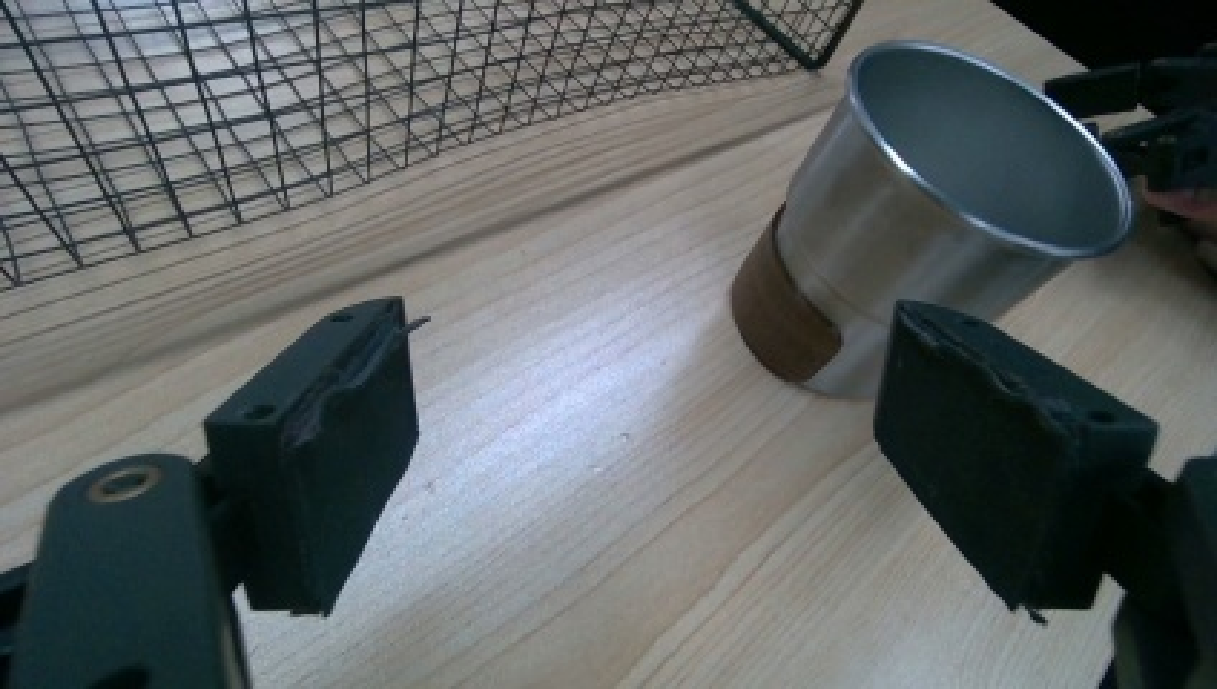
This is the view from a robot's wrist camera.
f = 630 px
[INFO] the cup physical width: 6.6 cm
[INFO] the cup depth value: 13.7 cm
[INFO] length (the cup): 10.4 cm
